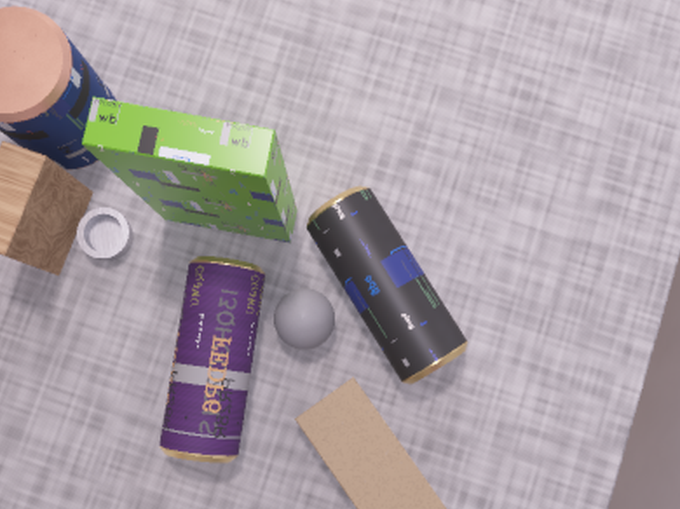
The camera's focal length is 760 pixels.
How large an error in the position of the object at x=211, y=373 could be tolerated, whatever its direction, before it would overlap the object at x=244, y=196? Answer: ~0.025 meters
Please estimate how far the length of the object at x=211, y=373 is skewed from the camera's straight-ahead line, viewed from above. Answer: ~10 deg
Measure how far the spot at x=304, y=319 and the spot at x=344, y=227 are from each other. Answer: ~0.067 meters
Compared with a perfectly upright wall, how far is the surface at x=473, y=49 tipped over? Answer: ~90 deg
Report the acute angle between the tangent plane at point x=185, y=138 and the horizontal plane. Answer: ~0 deg
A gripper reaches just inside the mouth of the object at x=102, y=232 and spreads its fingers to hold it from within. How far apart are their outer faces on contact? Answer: ~0.028 meters
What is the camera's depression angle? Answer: ~80 deg
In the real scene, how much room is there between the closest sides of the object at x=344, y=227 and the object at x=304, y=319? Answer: ~0.013 meters
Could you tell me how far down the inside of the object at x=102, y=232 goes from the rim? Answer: ~0.012 meters
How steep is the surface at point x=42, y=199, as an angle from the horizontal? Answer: ~90 deg
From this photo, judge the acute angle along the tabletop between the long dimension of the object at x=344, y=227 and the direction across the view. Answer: ~58 deg
